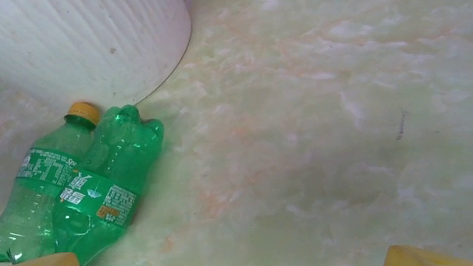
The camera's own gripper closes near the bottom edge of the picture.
forward gap from the fingertips along the tool axis to the green label at column 92, row 194: 12.8 cm.
range to the green bottle at column 94, row 211 from gripper tips: 17.3 cm.
the green label at column 92, row 194 horizontal side vs hand: Left.
